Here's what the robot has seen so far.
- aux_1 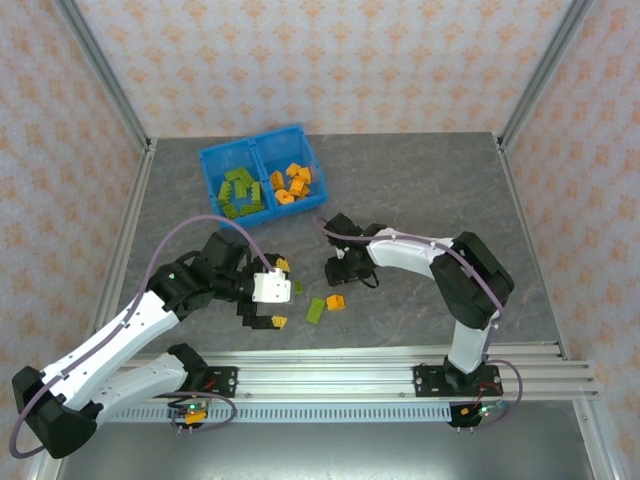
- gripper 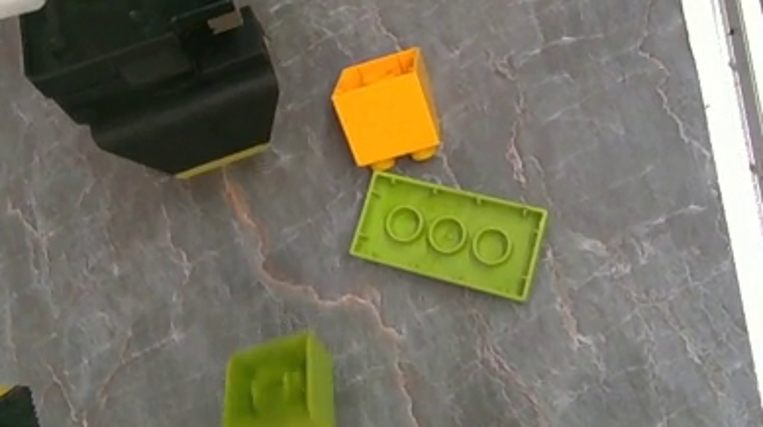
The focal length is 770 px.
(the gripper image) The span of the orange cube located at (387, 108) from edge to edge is three centimetres.
